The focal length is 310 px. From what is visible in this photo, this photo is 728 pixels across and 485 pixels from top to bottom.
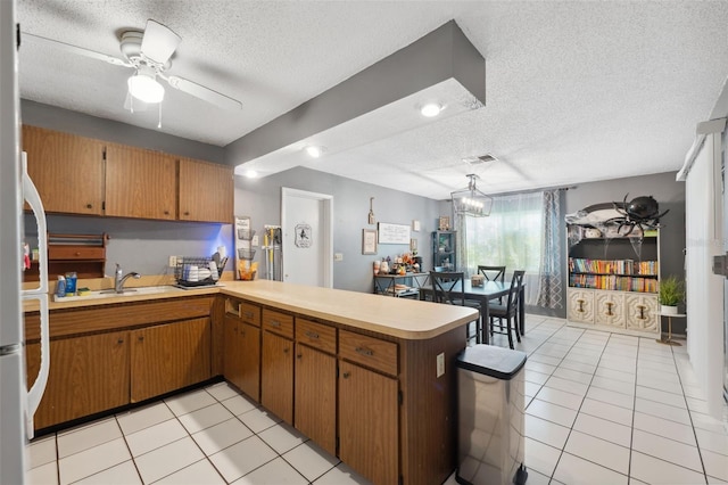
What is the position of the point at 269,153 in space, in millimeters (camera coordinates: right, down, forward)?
(-895, -841, 2896)

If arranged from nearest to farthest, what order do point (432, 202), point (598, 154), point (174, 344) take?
point (174, 344)
point (598, 154)
point (432, 202)

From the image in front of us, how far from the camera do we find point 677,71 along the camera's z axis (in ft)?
6.61

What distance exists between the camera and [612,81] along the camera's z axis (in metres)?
2.14

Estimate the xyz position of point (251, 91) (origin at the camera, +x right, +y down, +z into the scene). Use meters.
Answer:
(-0.85, -1.14, 2.33)

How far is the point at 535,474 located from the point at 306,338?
5.04ft

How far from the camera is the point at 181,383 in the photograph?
2.62 metres

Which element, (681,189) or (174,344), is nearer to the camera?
(174,344)

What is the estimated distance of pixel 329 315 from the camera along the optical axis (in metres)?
1.73

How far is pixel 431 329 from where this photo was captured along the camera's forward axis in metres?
1.43

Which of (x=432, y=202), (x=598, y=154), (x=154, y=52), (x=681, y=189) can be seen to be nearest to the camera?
(x=154, y=52)

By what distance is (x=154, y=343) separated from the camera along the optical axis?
8.16ft

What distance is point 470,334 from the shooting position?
457 centimetres

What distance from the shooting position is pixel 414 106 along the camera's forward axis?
6.28ft

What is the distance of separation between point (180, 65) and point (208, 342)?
2217mm

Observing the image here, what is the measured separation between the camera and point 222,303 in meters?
2.90

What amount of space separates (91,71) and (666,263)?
22.9 ft

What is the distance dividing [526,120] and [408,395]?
2566 mm

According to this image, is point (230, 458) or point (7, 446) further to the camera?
point (230, 458)

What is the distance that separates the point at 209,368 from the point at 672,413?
3827 mm

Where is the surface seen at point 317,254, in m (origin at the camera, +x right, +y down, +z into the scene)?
(-0.69, 0.18, 4.57)

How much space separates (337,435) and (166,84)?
2650 mm
